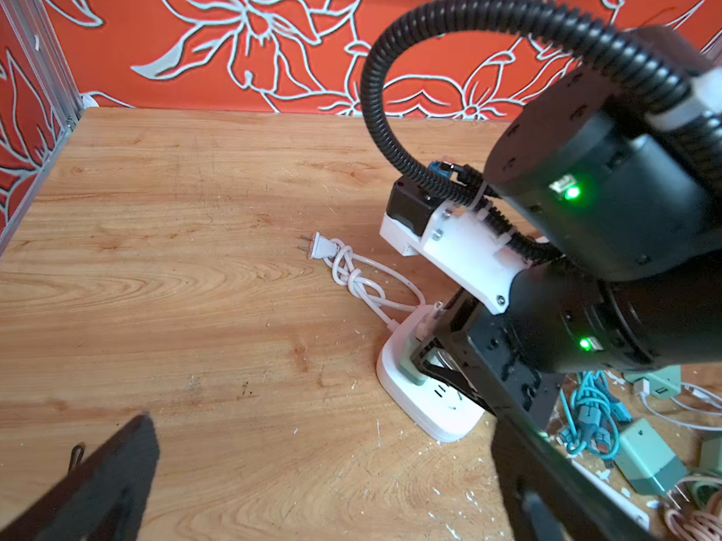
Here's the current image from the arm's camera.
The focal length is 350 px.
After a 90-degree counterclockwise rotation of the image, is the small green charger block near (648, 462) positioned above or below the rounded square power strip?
Above.
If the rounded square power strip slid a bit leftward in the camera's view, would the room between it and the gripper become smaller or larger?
Smaller.
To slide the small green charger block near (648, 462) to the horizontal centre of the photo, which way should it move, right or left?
Left.
